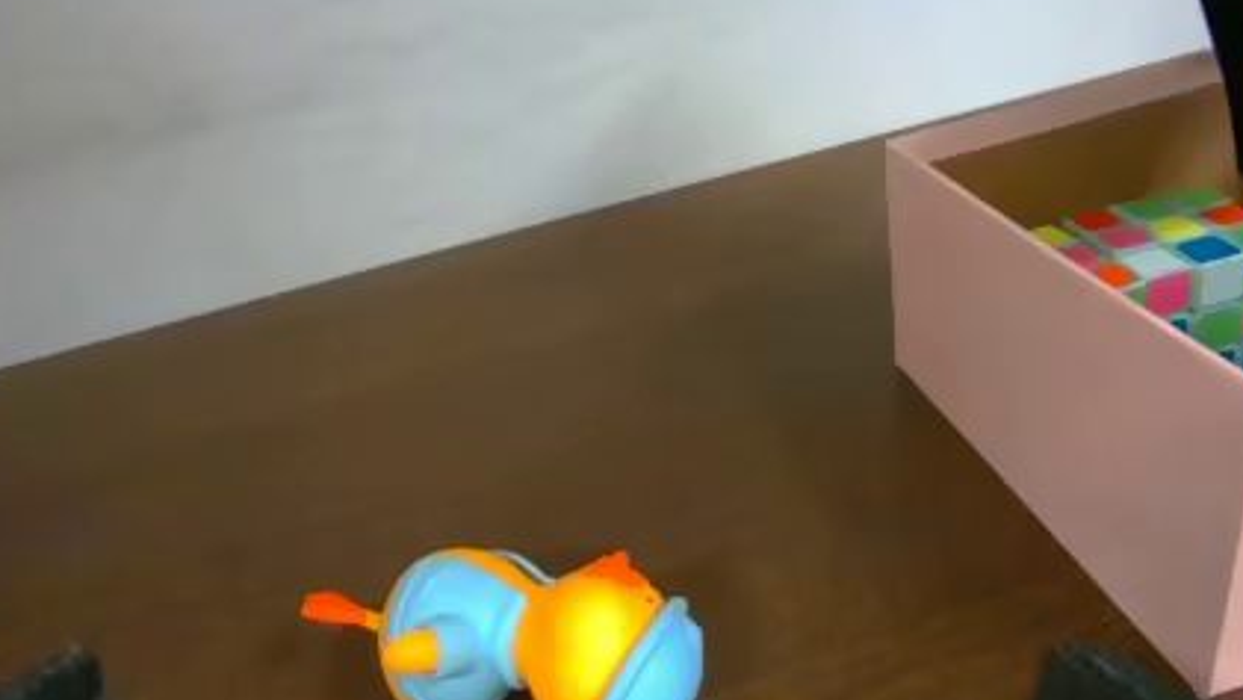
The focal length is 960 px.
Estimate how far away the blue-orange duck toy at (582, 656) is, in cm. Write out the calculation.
Actual span: about 9.3 cm
Edge pixels: (381, 651), (700, 659)
Apparent span = sqrt((700 - 381)^2 + (659 - 651)^2) = 319 px
Depth = focal length * actual span / apparent span = 960 * 9.3 / 319 = 28.0 cm
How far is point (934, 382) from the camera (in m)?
0.380
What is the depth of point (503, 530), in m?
0.379
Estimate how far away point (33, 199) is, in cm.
58.3
